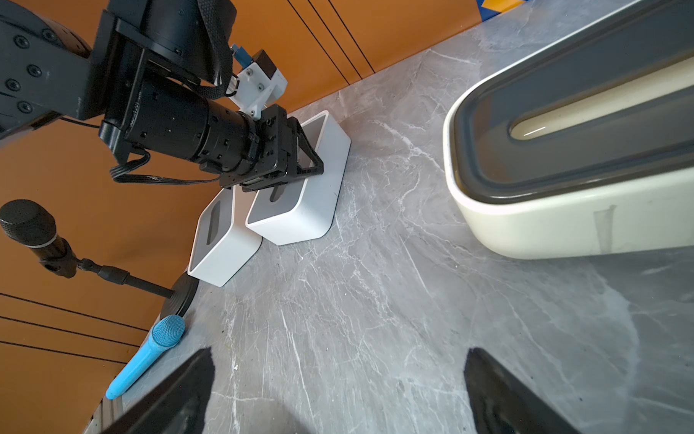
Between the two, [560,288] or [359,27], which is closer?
[560,288]

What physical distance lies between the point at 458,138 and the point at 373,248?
0.452 ft

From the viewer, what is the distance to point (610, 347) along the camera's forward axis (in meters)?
0.145

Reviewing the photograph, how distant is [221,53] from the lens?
20.4 cm

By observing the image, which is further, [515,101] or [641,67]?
[515,101]

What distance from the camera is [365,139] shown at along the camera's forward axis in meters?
0.402

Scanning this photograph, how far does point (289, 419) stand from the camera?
0.245 m

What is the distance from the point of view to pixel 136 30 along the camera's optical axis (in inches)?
6.85

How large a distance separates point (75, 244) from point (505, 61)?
2.629ft

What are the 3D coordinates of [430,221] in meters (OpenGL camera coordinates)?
(0.082, -0.004, -0.256)

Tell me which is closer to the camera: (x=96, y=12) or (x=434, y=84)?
(x=434, y=84)

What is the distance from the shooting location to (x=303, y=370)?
262 millimetres

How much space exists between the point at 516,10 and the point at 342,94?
0.311 meters

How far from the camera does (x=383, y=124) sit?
39.3cm

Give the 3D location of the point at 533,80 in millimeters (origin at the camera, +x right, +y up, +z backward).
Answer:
(125, 86, -177)

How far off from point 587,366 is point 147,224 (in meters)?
0.761

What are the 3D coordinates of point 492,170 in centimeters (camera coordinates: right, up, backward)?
(8.9, 2.7, -16.0)

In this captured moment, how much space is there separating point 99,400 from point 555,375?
2.792 ft

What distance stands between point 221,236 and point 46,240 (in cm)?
23.2

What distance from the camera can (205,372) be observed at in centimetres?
8.6

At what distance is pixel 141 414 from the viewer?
7.3 centimetres

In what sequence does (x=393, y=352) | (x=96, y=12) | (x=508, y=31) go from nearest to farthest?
1. (x=393, y=352)
2. (x=508, y=31)
3. (x=96, y=12)

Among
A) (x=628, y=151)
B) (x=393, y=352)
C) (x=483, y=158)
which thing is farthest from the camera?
(x=393, y=352)
